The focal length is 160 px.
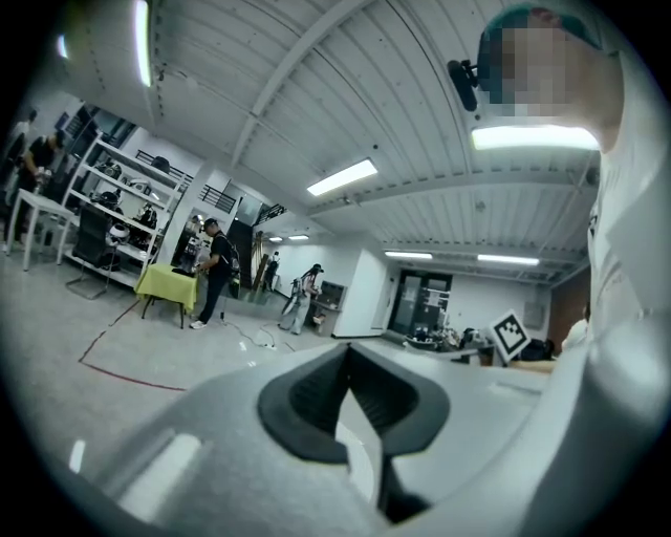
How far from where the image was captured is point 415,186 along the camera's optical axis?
3.473 ft

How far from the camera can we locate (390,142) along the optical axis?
0.821m

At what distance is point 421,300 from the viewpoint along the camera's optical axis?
2.550 meters

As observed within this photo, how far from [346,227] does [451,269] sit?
5.840ft

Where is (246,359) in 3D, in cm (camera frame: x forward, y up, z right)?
(90.7, -62.0, -61.8)

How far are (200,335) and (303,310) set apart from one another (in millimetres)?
1003

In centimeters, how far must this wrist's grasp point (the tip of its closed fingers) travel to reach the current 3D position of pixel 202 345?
122.8

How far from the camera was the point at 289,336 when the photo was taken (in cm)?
160.0

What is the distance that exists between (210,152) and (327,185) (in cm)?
134.1

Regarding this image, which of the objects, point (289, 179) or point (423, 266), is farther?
point (423, 266)

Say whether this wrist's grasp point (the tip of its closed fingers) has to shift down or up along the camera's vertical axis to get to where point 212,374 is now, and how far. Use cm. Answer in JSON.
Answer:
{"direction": "down", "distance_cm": 51.8}

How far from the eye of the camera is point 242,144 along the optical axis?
1003 millimetres

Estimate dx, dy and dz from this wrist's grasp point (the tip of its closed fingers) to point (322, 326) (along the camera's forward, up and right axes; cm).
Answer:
(185.4, -69.9, -20.7)

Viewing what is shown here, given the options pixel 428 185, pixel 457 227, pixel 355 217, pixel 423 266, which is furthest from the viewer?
pixel 423 266

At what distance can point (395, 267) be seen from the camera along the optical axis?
107.86 inches

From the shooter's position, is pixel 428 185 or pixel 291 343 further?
pixel 291 343

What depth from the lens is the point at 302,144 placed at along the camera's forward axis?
3.353 ft

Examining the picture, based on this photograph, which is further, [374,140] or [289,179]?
[289,179]

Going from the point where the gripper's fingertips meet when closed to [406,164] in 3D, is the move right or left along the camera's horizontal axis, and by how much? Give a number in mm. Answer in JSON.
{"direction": "right", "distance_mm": 472}

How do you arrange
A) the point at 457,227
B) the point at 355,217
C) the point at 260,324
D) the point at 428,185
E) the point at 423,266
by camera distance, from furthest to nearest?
the point at 423,266 > the point at 355,217 > the point at 260,324 > the point at 457,227 > the point at 428,185

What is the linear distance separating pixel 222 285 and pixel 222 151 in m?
1.390

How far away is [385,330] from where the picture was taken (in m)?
2.801

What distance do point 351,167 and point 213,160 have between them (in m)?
1.474

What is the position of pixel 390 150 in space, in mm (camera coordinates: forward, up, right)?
(882, 782, 349)

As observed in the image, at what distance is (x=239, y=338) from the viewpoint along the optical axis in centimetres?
113.3

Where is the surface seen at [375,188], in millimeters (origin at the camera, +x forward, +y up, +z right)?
(1304, 713, 337)

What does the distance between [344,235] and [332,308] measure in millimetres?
1092
